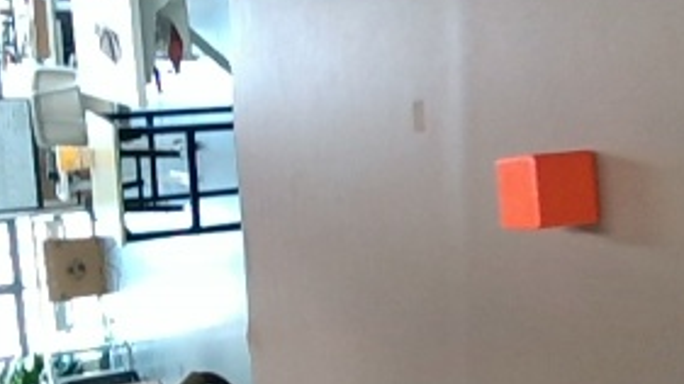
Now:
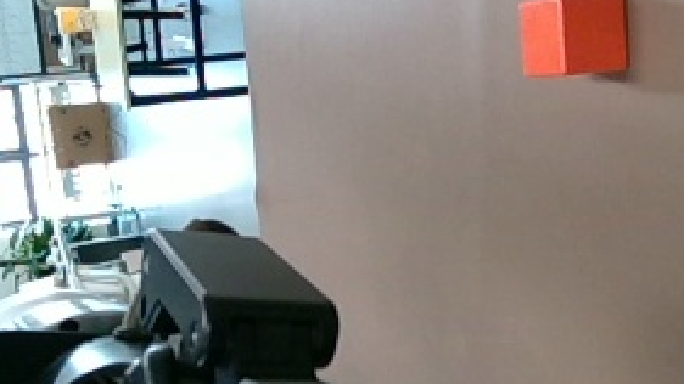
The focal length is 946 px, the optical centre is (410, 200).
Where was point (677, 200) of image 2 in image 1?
[651, 346]
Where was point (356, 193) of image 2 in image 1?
[346, 333]
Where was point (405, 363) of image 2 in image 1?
out of view
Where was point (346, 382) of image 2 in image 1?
out of view
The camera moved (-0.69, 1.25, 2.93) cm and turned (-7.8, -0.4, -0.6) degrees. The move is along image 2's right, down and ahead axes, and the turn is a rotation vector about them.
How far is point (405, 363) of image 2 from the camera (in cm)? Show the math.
In image 1: out of view, so can't triangulate
Estimated depth ≈ 101.0 cm
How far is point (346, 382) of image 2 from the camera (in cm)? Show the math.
In image 1: out of view, so can't triangulate
Estimated depth ≈ 121.0 cm
